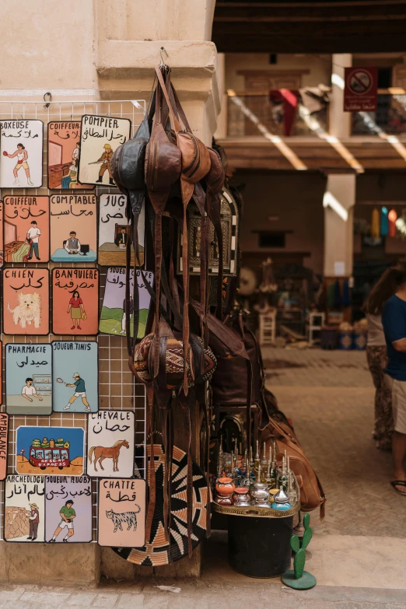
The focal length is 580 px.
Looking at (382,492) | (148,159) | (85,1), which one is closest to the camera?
(148,159)

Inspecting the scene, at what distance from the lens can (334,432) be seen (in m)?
6.45

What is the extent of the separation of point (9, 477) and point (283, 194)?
15.4 metres

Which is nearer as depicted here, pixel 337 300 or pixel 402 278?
pixel 402 278

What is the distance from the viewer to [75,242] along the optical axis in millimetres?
3137

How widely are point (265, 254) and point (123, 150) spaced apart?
50.0 ft

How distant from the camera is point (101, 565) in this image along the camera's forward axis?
10.9 ft

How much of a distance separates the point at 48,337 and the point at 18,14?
1.72 metres

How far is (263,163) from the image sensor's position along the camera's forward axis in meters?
14.9

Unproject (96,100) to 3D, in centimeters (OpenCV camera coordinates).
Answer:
(-57, -109, 310)

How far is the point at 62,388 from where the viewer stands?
3189 millimetres

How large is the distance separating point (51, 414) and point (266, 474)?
1344mm

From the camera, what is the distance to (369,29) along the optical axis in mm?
6340

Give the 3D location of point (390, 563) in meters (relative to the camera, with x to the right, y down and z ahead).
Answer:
(1.14, 1.57, 3.51)

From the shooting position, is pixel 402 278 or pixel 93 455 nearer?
pixel 93 455

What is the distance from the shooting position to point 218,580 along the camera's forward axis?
3275 mm

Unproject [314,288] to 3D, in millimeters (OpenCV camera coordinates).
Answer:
(3017, -421, 15711)

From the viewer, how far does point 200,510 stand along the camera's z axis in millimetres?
3188

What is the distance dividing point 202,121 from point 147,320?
43.2 inches

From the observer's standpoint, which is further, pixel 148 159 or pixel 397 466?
pixel 397 466

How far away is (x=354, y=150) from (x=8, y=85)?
13027 mm

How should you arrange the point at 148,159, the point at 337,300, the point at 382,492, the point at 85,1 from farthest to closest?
the point at 337,300
the point at 382,492
the point at 85,1
the point at 148,159

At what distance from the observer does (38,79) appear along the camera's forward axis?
3.09 meters
